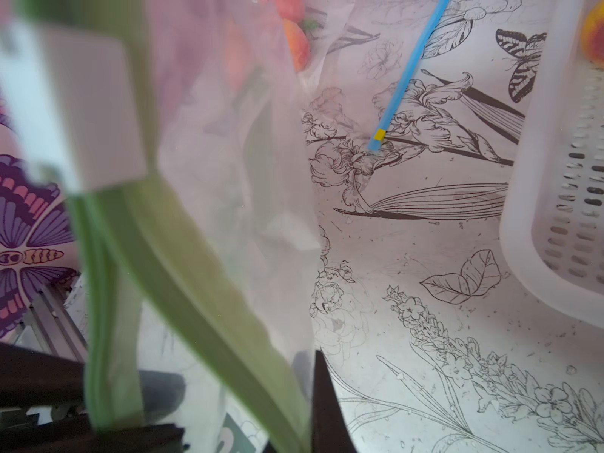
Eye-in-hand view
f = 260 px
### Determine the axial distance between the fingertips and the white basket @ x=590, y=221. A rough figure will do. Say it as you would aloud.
one hundred twenty-four millimetres

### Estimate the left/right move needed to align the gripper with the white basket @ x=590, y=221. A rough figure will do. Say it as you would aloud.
right by two hundred twenty-seven millimetres

